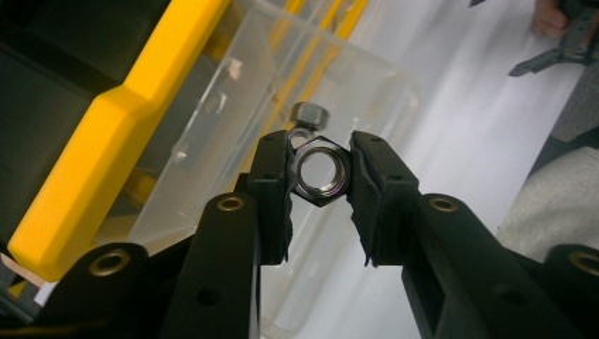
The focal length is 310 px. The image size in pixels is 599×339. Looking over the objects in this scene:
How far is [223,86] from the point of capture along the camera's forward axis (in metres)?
0.14

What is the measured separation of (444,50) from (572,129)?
0.98 meters

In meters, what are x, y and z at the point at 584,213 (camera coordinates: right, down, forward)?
(0.370, 0.058, 0.396)

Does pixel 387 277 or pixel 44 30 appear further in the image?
pixel 387 277

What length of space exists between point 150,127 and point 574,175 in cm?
52.7

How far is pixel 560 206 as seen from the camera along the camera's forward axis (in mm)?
416

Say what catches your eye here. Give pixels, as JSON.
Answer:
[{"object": "clear drawer", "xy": [233, 106]}, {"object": "six-sided nut", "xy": [321, 170]}]

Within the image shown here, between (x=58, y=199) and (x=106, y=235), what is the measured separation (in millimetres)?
40

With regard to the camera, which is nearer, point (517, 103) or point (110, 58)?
point (110, 58)

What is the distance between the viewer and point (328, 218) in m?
0.41

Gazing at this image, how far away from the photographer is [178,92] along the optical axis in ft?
0.52

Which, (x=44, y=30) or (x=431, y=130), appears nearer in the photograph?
(x=44, y=30)

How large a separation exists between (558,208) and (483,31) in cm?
26.1

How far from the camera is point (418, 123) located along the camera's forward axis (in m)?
0.41

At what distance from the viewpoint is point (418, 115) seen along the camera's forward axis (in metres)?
0.41

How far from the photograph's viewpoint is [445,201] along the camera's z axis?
7.7cm

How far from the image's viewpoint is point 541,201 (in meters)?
0.43

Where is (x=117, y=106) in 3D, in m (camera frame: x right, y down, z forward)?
(-0.064, -0.022, 0.107)
